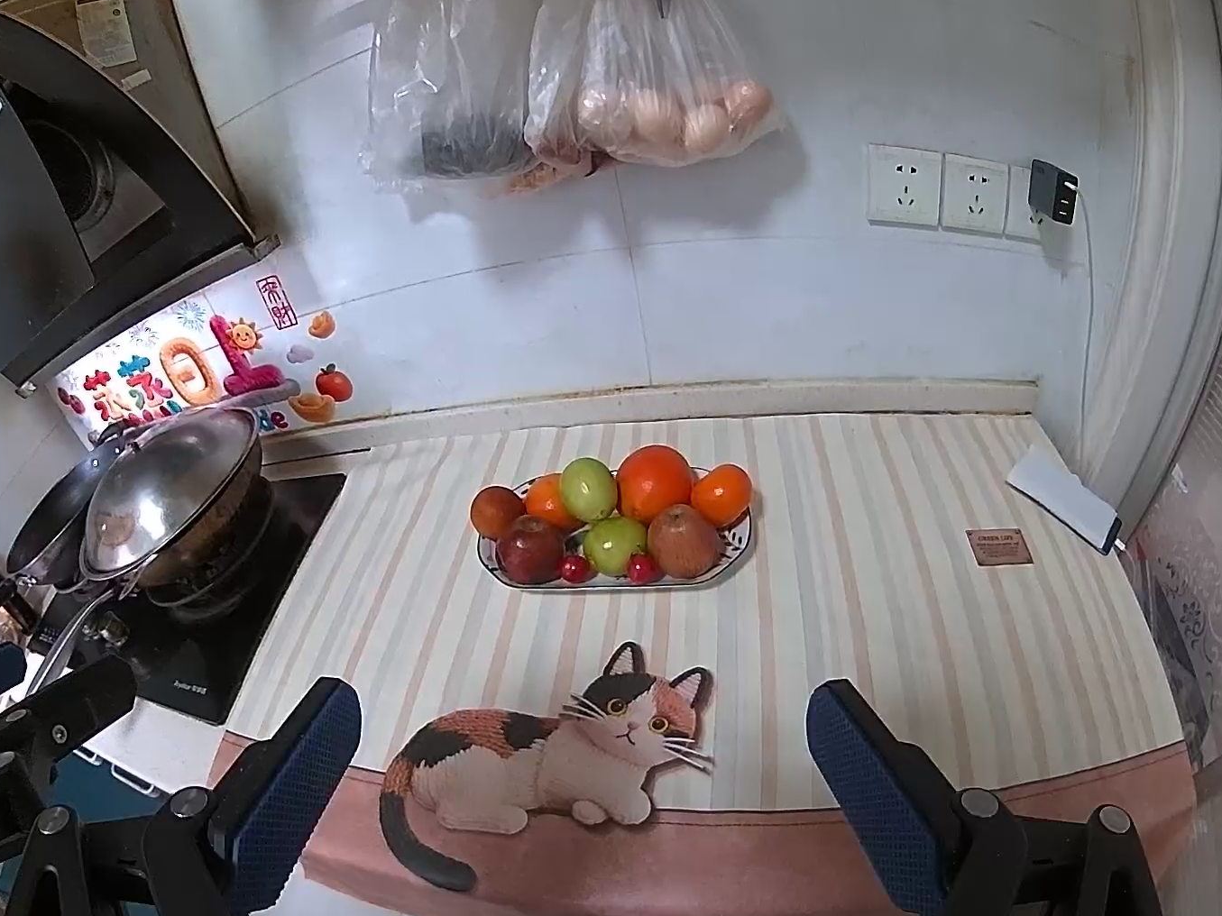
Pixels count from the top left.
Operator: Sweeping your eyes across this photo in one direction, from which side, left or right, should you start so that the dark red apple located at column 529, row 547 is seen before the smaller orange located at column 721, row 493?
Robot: Left.
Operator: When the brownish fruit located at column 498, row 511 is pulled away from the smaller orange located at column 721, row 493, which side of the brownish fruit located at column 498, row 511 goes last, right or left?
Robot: Right.
